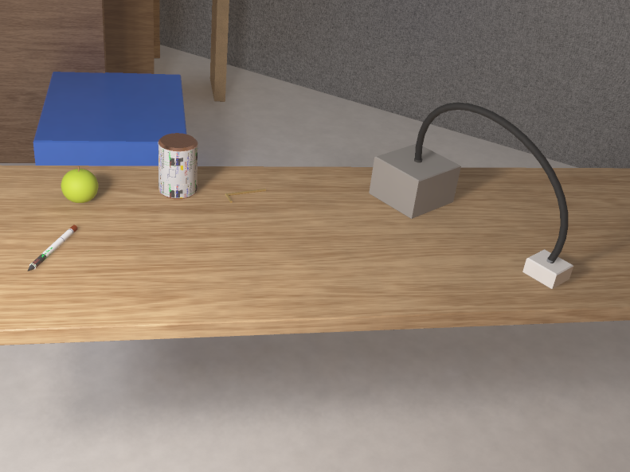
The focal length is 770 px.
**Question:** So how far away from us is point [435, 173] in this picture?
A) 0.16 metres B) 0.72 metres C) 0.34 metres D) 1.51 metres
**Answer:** D

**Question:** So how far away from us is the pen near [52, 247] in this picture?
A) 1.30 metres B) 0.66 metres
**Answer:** A

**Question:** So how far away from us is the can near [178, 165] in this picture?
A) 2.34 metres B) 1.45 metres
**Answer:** B

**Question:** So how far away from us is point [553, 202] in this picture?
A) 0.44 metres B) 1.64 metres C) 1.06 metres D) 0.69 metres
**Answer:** B

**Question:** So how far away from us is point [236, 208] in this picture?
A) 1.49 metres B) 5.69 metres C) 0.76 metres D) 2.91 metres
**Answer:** A

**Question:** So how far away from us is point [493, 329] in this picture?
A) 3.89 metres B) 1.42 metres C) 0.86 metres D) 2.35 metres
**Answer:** D

